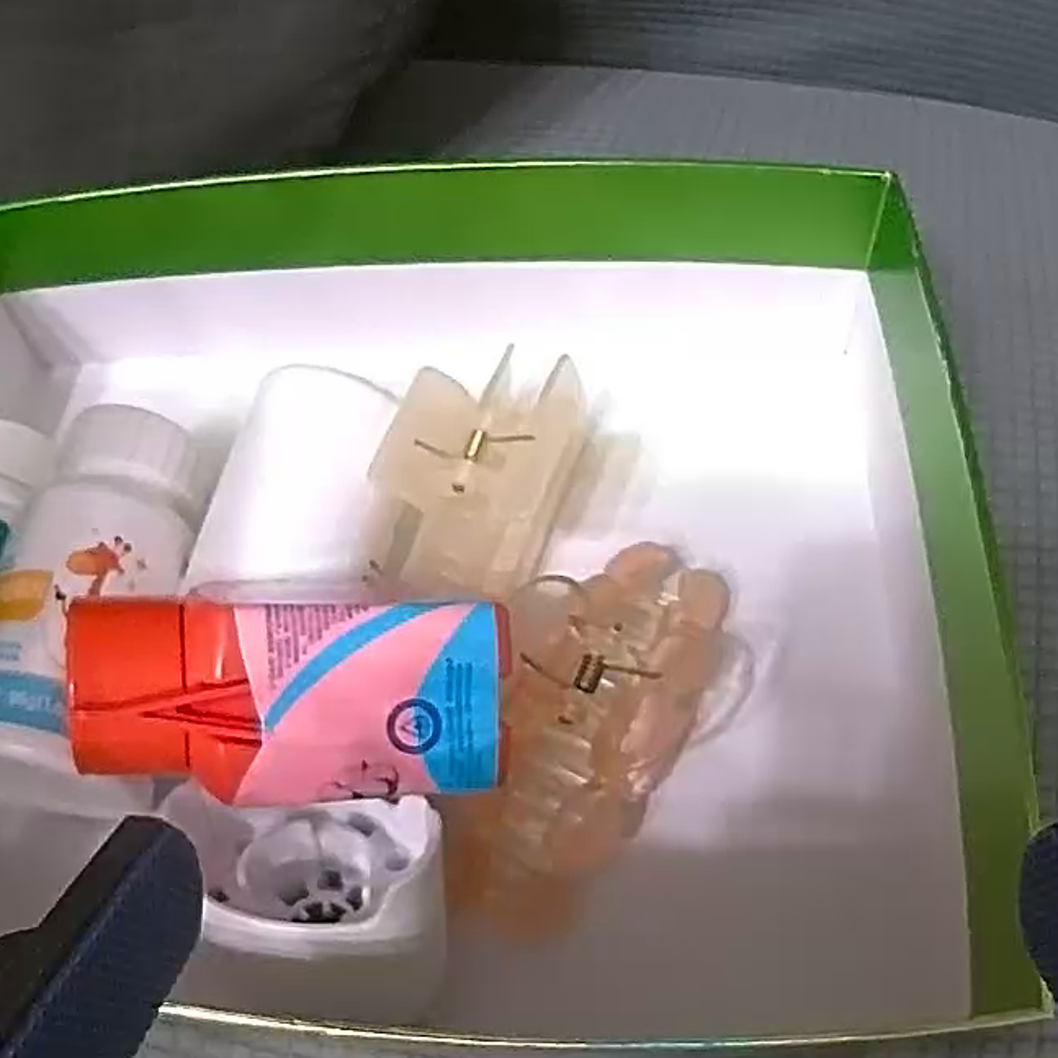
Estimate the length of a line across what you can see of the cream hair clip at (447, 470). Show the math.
Real span ~ 4.7 cm
Edges: (372, 466), (573, 477)
Span in pixels = sqrt((573 - 372)**2 + (477 - 466)**2) = 201 px
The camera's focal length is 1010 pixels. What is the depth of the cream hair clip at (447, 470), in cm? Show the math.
Depth = focal length * real span / span in pixels = 1010 * 4.7 / 201 = 23.6 cm
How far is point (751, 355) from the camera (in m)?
0.285
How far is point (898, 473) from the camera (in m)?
0.240
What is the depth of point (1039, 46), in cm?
39.4
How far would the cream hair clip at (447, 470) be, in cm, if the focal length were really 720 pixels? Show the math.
Depth = focal length * real span / span in pixels = 720 * 4.7 / 201 = 16.8 cm
